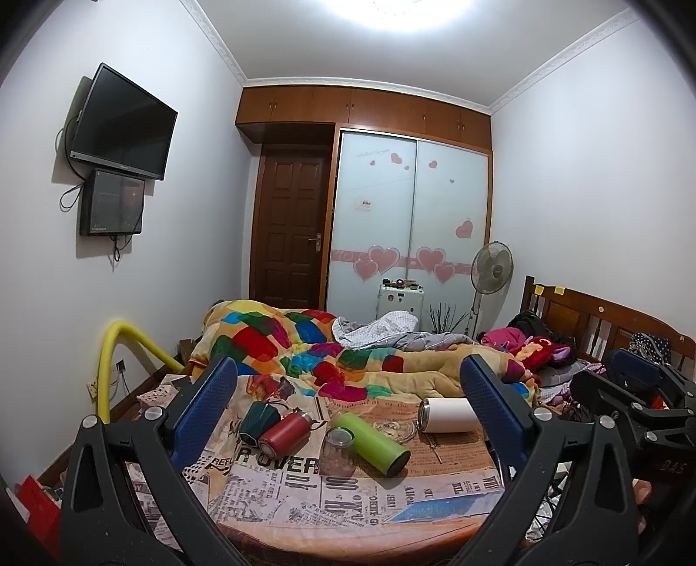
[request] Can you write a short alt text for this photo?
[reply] A gripper's-eye view of a cluttered bedroom, with bottles on a newsprint-patterned cloth in front of a colourful patchwork blanket.
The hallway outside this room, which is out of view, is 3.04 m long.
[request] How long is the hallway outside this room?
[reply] 3.04 m
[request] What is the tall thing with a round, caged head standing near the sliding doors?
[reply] It is a standing electric fan.
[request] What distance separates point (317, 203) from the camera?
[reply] approximately 2.89 m
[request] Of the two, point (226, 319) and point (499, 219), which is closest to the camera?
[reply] point (226, 319)
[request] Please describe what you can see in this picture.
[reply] Between dark gripper jaws, you can see several bottles on a newsprint-patterned cloth, with a rumpled colourful blanket behind them, a screen on the left wall, and a wooden door beside heart-decorated sliding doors at the back.
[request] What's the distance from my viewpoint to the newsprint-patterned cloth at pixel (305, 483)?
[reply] approximately 0.38 m
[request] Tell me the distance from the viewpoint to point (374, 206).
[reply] approximately 2.33 m
